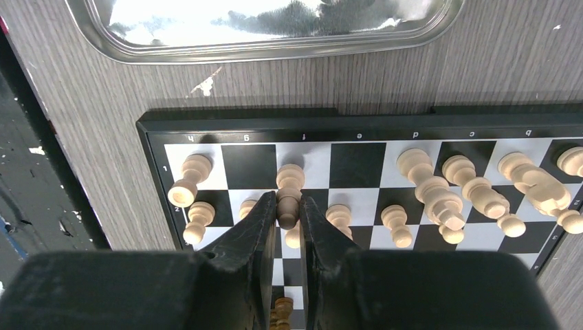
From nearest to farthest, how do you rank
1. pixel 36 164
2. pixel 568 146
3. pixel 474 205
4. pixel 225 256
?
pixel 225 256 → pixel 474 205 → pixel 568 146 → pixel 36 164

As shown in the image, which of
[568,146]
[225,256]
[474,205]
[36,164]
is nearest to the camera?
[225,256]

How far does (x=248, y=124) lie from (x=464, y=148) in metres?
0.125

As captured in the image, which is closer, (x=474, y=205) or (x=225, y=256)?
(x=225, y=256)

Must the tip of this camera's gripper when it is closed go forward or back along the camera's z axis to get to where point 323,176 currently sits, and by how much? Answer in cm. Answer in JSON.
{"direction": "forward", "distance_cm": 3.2}

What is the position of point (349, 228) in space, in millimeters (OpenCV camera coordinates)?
(36, 40, 190)

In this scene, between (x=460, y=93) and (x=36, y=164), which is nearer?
(x=460, y=93)

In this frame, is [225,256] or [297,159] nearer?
[225,256]

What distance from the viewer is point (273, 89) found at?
0.559ft

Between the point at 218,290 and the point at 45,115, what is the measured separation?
0.658 ft

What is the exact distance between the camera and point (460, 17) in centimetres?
15.0

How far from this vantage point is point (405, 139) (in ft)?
0.552

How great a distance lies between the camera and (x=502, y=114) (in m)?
0.166

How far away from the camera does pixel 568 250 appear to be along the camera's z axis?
0.785ft

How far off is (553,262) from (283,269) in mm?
227

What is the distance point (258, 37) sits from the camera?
15.3 centimetres

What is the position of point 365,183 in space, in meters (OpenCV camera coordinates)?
(0.045, 0.011, 0.184)

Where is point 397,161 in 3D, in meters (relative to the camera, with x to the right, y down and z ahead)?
(0.061, -0.002, 0.175)

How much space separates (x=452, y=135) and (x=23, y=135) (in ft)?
0.854

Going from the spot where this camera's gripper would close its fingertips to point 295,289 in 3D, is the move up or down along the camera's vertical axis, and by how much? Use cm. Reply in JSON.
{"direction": "down", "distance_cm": 8.2}

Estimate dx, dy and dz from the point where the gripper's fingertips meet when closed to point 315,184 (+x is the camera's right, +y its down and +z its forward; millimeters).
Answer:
(17, -5, 35)

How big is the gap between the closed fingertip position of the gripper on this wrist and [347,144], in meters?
0.049

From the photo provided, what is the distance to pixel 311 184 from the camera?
0.606 ft

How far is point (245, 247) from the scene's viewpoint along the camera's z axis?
81mm

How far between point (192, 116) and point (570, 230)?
0.230 metres

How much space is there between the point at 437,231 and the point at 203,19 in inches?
7.73

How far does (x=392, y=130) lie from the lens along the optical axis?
0.544 feet
